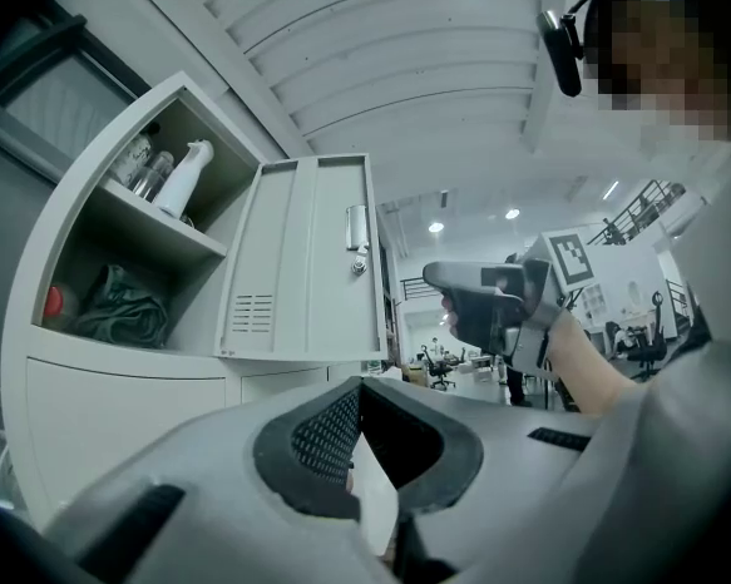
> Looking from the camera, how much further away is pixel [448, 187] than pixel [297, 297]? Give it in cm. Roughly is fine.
125 cm
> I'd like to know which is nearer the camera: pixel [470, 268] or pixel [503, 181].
Pixel [470, 268]
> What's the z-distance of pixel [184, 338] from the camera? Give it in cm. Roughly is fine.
31 cm
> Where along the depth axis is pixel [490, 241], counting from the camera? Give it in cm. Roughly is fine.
510 cm
